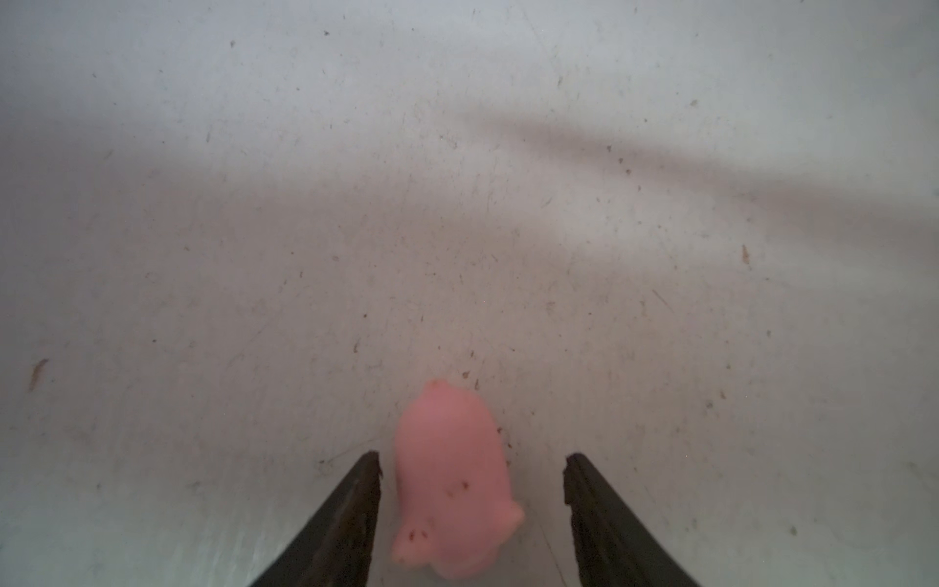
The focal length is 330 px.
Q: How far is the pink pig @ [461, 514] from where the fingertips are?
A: Approximately 0.014m.
